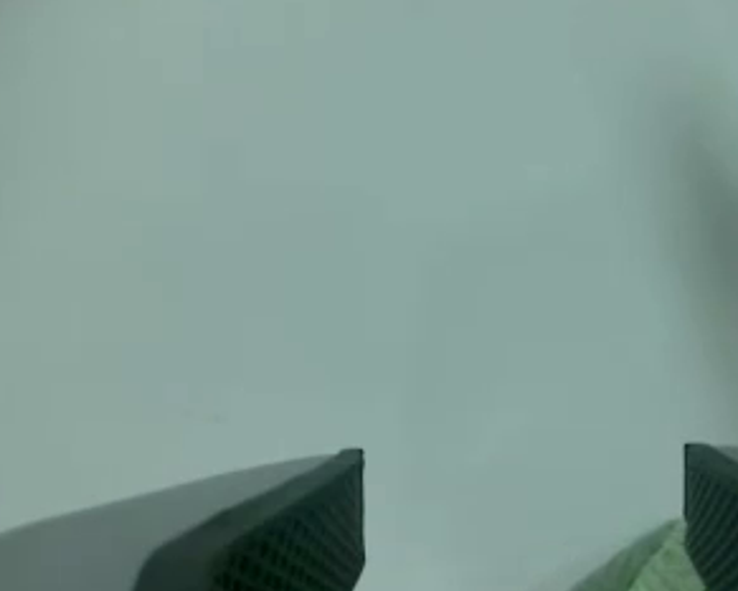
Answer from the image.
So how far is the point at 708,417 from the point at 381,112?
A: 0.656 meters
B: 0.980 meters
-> A
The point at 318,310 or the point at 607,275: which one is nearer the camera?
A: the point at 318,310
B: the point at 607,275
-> B
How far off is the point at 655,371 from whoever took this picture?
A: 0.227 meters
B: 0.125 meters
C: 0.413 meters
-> C
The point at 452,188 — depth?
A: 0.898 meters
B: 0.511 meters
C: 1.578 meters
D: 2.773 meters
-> B
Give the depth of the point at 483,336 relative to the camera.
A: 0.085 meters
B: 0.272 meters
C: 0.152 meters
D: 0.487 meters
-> D
